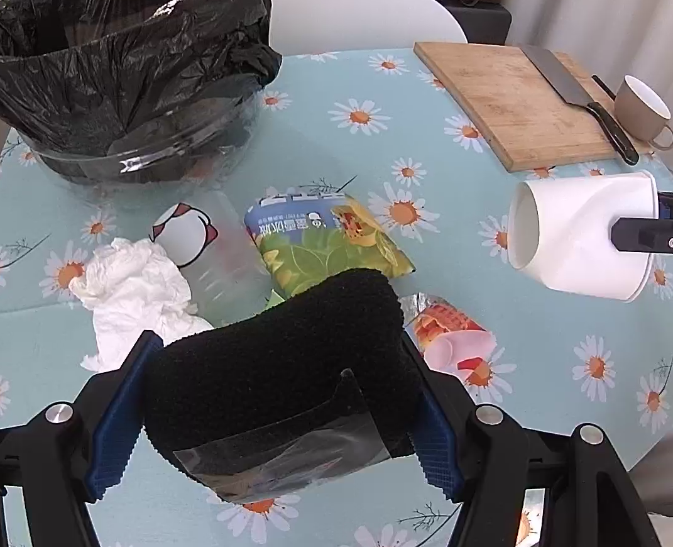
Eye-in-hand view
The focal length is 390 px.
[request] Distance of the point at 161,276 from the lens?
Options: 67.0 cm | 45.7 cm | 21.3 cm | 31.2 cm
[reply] 21.3 cm
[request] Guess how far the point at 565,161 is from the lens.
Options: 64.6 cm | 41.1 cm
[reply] 41.1 cm
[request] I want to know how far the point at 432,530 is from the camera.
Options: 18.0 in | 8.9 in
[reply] 8.9 in
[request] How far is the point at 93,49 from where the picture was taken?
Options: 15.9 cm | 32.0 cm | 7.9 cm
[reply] 15.9 cm
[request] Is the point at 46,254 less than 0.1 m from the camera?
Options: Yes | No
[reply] No
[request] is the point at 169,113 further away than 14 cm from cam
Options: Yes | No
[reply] Yes
